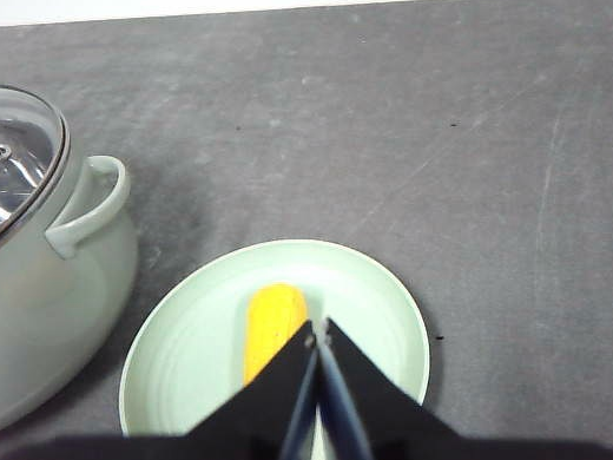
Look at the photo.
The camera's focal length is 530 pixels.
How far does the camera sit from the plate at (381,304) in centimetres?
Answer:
37.5 cm.
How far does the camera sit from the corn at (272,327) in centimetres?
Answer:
34.2 cm.
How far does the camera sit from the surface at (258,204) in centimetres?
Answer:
48.7 cm.
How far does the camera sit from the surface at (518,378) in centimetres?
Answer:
33.3 cm.
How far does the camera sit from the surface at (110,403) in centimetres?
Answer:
37.0 cm.
